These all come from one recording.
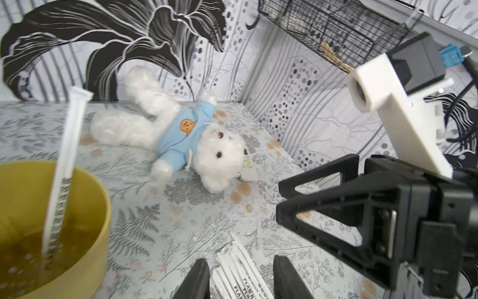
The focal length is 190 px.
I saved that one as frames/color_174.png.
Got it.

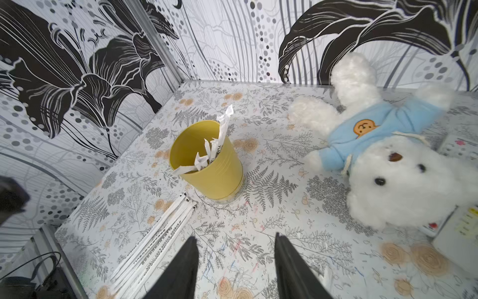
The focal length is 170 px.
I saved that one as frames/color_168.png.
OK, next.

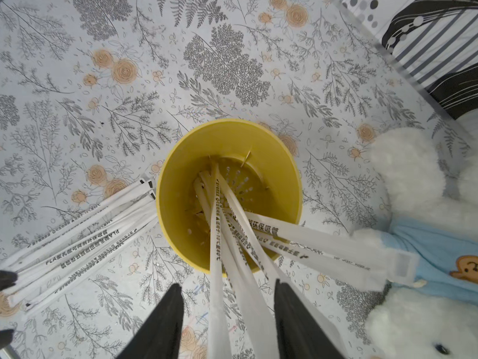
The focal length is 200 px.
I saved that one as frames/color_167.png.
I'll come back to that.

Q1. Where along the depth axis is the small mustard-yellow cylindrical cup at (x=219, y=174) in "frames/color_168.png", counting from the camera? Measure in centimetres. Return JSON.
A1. {"value_cm": 29.5}

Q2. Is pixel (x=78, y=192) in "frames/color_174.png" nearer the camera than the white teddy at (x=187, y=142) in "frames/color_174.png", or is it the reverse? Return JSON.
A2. {"value": "pixel (x=78, y=192) in \"frames/color_174.png\""}

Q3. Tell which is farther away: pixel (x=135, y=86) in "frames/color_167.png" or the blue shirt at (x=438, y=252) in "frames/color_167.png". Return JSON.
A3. {"value": "pixel (x=135, y=86) in \"frames/color_167.png\""}

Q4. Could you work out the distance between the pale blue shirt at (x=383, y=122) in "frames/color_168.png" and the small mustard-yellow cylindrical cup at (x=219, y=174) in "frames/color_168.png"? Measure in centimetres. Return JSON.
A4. {"value_cm": 27.8}

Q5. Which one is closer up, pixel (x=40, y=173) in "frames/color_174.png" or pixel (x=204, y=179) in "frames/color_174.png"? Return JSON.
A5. {"value": "pixel (x=40, y=173) in \"frames/color_174.png\""}

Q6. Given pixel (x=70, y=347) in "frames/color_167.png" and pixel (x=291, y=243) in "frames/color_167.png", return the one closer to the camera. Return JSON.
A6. {"value": "pixel (x=291, y=243) in \"frames/color_167.png\""}

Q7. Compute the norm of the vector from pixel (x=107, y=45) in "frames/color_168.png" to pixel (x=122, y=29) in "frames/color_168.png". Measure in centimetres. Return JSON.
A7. {"value_cm": 8.9}

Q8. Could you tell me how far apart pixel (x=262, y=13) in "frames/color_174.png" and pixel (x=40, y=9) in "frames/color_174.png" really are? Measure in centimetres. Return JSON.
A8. {"value_cm": 53.4}

